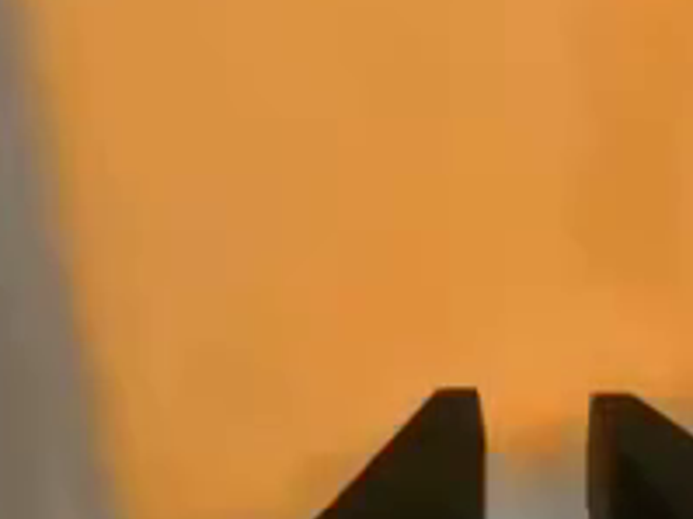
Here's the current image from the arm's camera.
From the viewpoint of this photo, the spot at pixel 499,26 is 22 centimetres away.
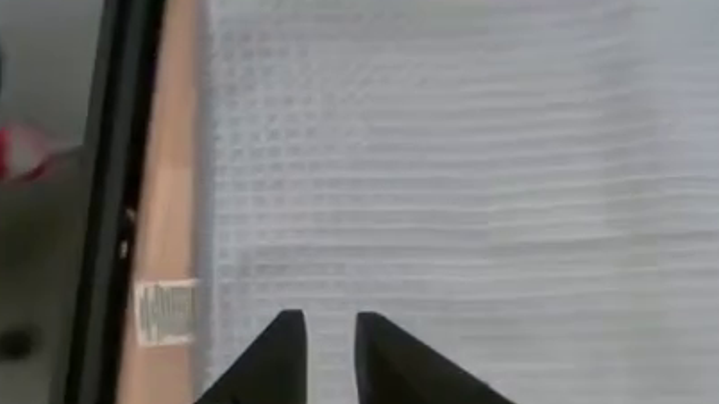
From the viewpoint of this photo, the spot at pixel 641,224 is 23 centimetres away.
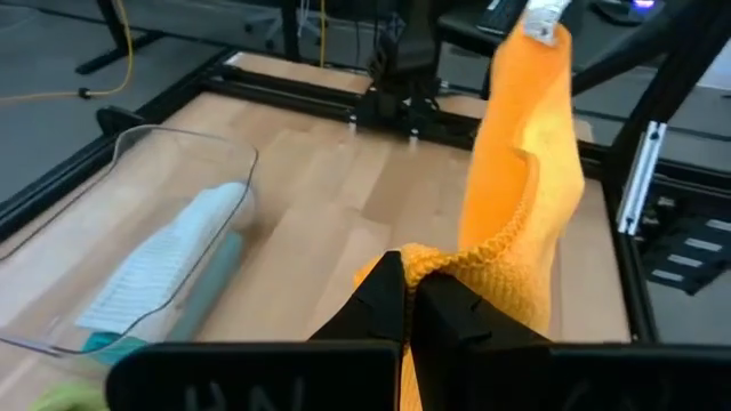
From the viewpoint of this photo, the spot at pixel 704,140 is 198 centimetres away.
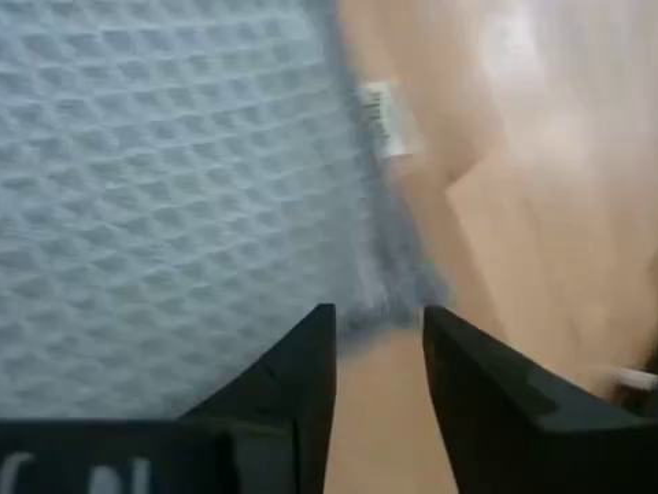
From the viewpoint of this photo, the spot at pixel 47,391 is 9 centimetres away.
